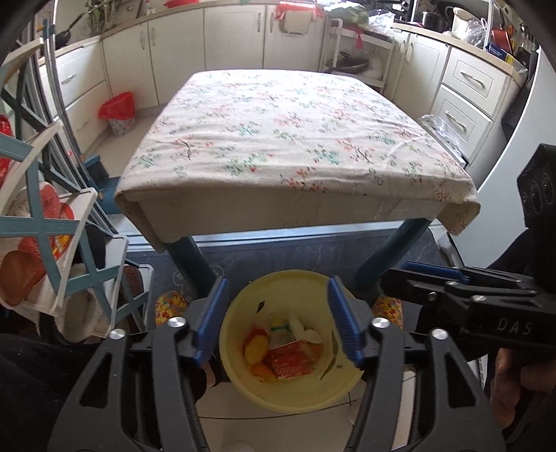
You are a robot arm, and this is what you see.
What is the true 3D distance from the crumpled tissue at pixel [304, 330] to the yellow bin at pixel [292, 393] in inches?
Taking depth into account, the crumpled tissue at pixel [304, 330] and the yellow bin at pixel [292, 393] are 7.2 inches apart.
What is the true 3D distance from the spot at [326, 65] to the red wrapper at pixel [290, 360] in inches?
Taking depth into account, the spot at [326, 65] and the red wrapper at pixel [290, 360] are 57.4 inches apart.
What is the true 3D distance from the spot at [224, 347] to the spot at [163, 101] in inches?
Taking depth into account, the spot at [224, 347] and the spot at [163, 101] are 61.7 inches apart.
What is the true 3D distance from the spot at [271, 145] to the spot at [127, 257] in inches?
Taking depth into account, the spot at [271, 145] and the spot at [127, 257] are 24.9 inches apart.
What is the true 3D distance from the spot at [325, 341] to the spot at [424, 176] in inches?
Taking depth into account, the spot at [325, 341] and the spot at [424, 176] are 14.7 inches apart.
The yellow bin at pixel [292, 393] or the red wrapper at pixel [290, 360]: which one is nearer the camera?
In the depth comparison of the yellow bin at pixel [292, 393] and the red wrapper at pixel [290, 360], the closer one is the yellow bin.
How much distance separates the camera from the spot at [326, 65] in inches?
Looking through the camera, the spot at [326, 65] is about 40.6 inches away.
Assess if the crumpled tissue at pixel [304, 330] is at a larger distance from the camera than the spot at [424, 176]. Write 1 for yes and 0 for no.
1
